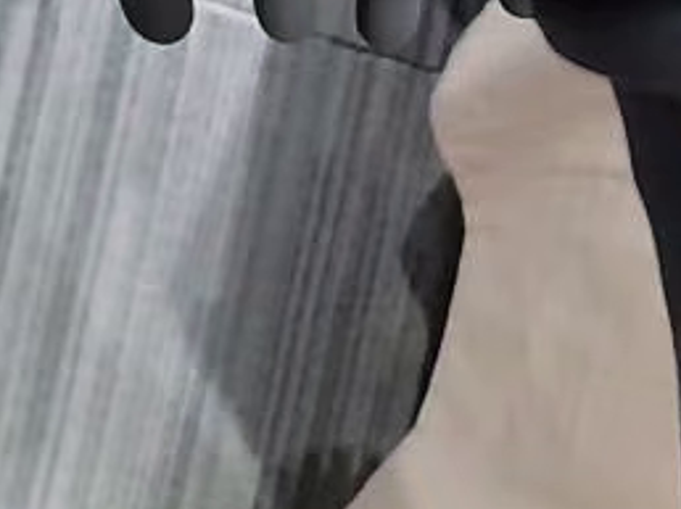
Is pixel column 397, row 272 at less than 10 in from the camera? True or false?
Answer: False.
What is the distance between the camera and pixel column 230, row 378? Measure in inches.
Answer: 23.8 in.
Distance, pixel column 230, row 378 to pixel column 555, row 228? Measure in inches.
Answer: 12.3 in.
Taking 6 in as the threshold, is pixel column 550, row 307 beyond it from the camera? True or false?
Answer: True.
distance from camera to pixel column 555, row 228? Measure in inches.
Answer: 14.7 in.
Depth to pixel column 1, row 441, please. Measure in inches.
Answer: 22.5 in.
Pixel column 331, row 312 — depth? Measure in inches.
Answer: 24.3 in.
